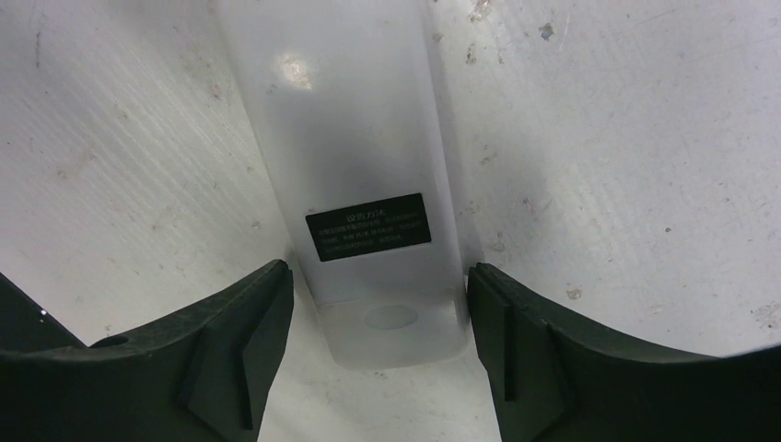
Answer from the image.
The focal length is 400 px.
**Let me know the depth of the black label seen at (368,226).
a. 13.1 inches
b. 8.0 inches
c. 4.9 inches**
c. 4.9 inches

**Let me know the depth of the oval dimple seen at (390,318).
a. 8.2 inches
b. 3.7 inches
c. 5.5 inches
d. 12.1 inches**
c. 5.5 inches

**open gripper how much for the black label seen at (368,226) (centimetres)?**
1.6 centimetres.

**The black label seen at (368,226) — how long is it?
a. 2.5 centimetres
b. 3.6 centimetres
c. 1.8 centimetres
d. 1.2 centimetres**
b. 3.6 centimetres

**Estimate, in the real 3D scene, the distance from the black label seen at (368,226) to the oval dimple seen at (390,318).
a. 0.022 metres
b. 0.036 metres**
b. 0.036 metres

